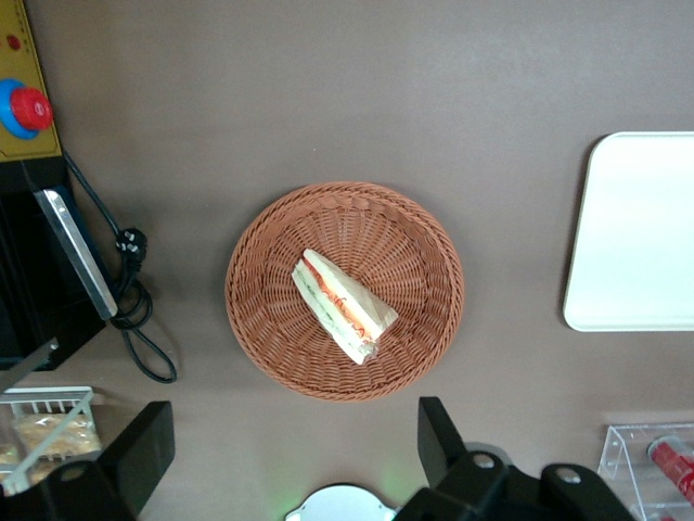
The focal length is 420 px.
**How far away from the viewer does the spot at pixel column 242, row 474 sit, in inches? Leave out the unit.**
26.5

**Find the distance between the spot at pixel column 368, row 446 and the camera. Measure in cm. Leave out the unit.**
65.7

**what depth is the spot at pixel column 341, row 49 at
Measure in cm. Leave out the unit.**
47.5

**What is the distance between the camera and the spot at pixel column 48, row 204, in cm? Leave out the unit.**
43.0

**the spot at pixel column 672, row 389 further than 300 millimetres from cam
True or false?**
true

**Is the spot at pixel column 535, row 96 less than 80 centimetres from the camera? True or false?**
true

